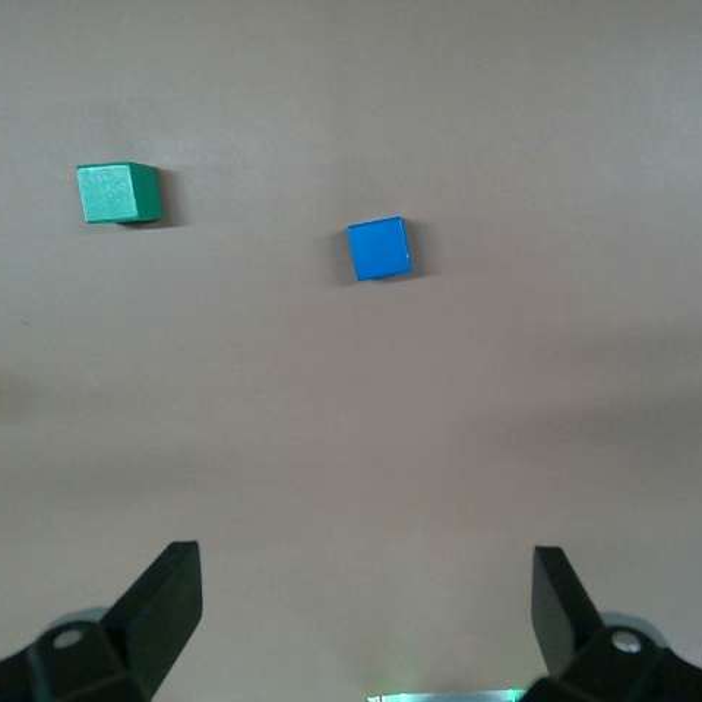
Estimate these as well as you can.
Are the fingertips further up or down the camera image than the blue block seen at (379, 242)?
Down
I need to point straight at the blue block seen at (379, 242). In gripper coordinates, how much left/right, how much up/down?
Left: 1.3 centimeters, up: 11.8 centimeters
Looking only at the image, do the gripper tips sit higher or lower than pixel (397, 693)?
Higher
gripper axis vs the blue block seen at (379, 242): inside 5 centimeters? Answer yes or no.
No
